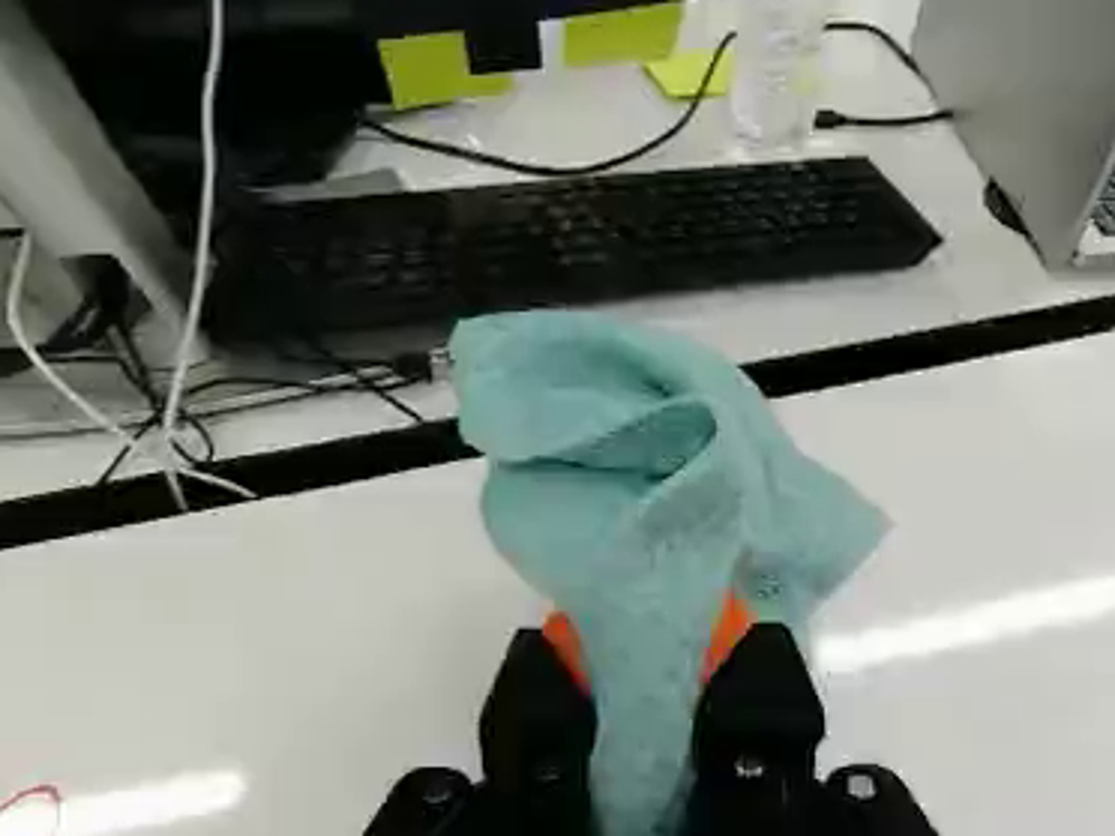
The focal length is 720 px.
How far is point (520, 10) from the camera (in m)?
0.373
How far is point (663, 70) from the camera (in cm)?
62.3
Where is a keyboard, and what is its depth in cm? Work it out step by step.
Location: (418, 259)
Opposite edges: (211, 283), (905, 198)
Size in the image = sqrt((905 - 211)**2 + (283 - 198)**2) = 699 px
True size ~ 43.0 cm
Depth = focal length * true size / size in the image = 720 * 43.0 / 699 = 44.3 cm
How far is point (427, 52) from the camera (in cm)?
40.4
